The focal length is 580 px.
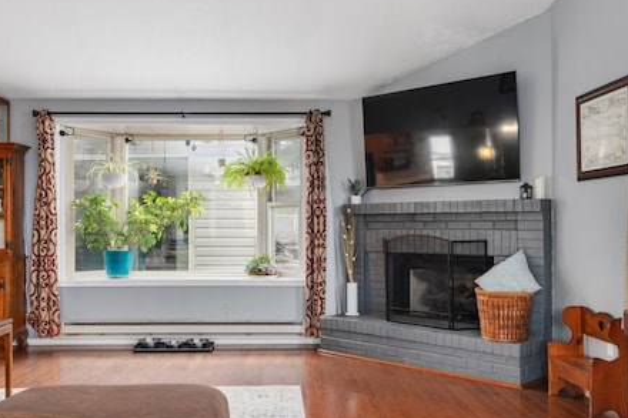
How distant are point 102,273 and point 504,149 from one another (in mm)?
3941

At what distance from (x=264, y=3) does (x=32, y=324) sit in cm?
354

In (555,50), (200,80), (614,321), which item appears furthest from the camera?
(200,80)

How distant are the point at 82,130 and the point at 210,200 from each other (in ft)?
4.79

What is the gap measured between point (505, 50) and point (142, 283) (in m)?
3.75

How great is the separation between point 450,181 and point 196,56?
2.29 metres

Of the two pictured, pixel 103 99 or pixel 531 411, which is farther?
pixel 103 99

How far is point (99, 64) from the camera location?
4745 mm

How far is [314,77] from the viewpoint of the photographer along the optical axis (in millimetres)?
5063

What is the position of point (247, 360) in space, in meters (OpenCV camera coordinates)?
(-0.57, 1.29, 4.89)

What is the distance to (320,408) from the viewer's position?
3574mm

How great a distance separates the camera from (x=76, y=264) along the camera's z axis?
5663 millimetres

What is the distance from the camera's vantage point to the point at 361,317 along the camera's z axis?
514cm

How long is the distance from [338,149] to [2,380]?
339cm

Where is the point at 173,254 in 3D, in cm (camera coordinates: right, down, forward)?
(-147, 48, 599)

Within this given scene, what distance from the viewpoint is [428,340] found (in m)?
4.52

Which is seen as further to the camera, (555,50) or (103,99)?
(103,99)

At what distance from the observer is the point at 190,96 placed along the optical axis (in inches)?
212

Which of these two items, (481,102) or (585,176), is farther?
(481,102)

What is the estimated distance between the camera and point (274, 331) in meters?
5.46

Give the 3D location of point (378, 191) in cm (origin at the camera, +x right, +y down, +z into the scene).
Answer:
(59, -16, 534)

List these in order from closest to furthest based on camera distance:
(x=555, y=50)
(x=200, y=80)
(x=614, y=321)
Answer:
(x=614, y=321) → (x=555, y=50) → (x=200, y=80)

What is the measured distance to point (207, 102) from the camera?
5.48 metres
